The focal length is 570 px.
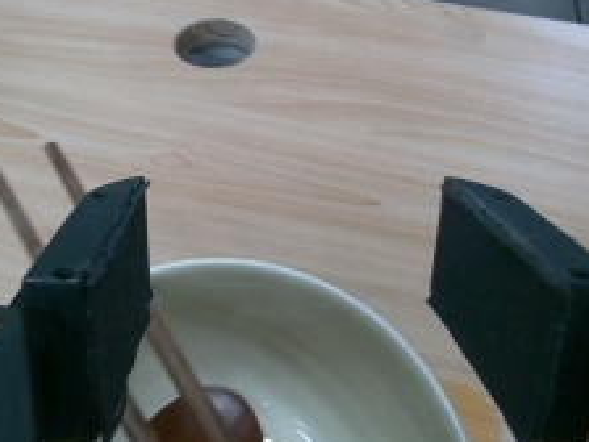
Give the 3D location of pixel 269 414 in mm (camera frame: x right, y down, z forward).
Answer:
(-9, 62, 189)

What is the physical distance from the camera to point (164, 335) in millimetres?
172

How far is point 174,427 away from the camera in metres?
0.178

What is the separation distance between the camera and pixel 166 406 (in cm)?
18.2

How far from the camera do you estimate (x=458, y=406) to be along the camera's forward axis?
214mm

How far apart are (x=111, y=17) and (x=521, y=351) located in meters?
0.341

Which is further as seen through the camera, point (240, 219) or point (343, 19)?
point (343, 19)

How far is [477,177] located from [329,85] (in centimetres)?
9.5

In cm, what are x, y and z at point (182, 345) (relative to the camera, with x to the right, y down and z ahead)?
(-3.5, 3.9, 17.8)

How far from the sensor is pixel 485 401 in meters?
0.215

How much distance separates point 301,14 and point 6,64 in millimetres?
183

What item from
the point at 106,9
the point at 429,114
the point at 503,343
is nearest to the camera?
the point at 503,343

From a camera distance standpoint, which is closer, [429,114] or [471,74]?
[429,114]

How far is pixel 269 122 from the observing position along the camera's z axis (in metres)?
0.299

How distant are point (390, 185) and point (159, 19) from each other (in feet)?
0.614

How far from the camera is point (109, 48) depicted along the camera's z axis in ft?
1.083

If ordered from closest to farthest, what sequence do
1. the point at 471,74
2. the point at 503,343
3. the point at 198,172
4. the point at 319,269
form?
the point at 503,343
the point at 319,269
the point at 198,172
the point at 471,74

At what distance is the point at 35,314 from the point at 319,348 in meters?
0.114

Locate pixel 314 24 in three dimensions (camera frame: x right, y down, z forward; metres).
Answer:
(0.012, -0.123, 0.354)

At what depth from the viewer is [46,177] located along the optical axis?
26.8cm

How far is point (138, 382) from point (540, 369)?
0.428ft

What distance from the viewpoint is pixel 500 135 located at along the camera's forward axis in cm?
30.3

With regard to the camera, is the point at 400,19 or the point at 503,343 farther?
the point at 400,19
